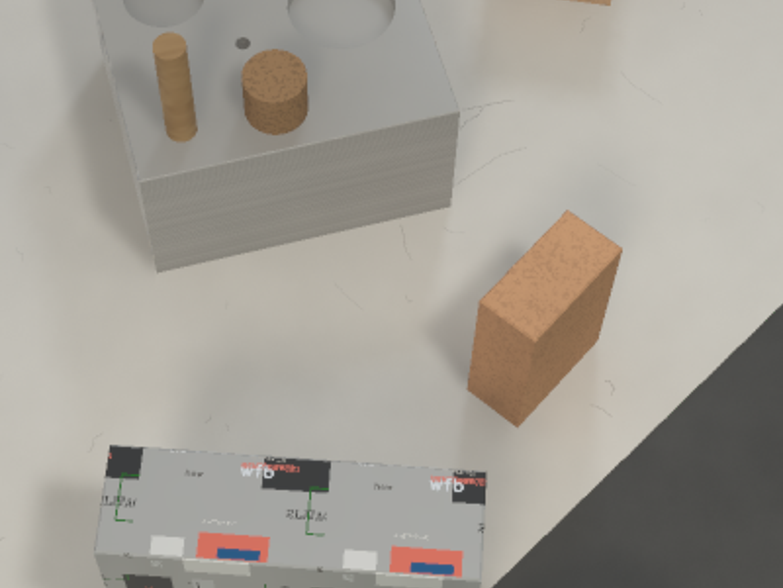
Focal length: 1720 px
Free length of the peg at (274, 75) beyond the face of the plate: 0.020 meters
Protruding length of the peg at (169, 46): 0.050 meters
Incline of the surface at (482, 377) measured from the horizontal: 90 degrees
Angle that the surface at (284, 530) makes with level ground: 0 degrees
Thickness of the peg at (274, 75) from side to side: 0.025 meters
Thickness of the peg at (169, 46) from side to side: 0.012 meters
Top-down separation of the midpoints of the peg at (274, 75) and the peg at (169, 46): 0.037 meters
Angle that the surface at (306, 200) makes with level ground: 90 degrees
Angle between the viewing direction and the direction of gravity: 30 degrees
